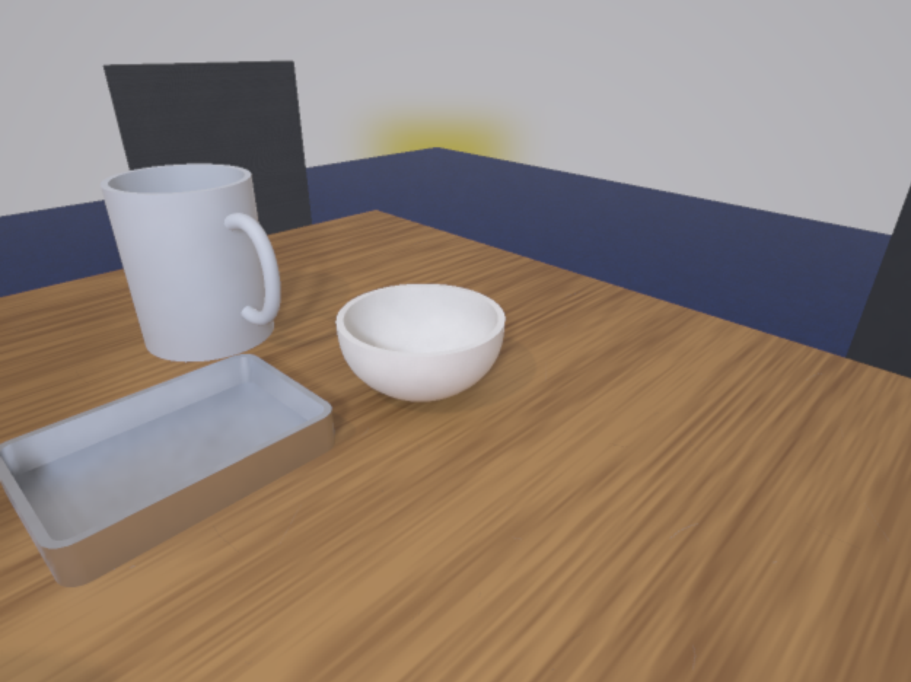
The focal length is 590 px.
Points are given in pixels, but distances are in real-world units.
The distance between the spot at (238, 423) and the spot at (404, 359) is 106 mm.
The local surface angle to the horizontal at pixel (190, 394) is 89°.
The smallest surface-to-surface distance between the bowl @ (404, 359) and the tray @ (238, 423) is 27 mm.
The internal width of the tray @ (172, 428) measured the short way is 88 mm.
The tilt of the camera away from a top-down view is 62°.
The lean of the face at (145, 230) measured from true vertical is 0°.
